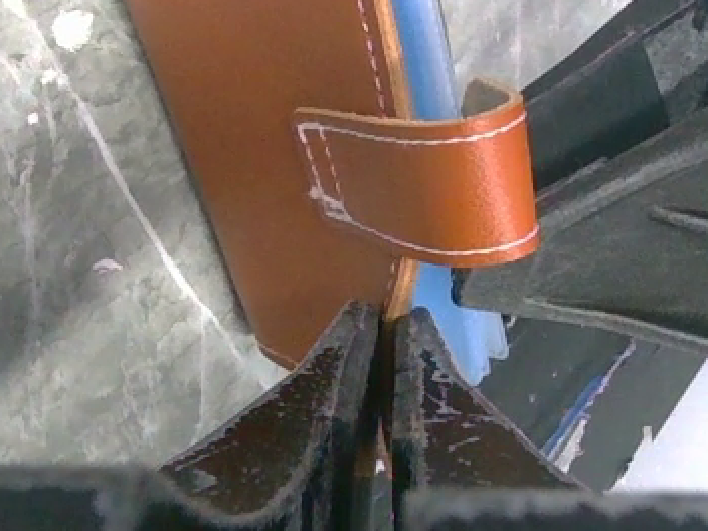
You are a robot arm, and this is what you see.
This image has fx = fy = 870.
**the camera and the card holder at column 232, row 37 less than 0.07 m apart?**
No.

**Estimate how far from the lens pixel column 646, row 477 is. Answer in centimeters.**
38.7 cm.

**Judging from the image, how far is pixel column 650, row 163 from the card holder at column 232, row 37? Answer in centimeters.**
7.5 cm.

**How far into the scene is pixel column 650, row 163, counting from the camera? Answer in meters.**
0.139 m.

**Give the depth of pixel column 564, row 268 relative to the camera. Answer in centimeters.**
14.7 cm.

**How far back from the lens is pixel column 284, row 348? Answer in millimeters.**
194 mm.

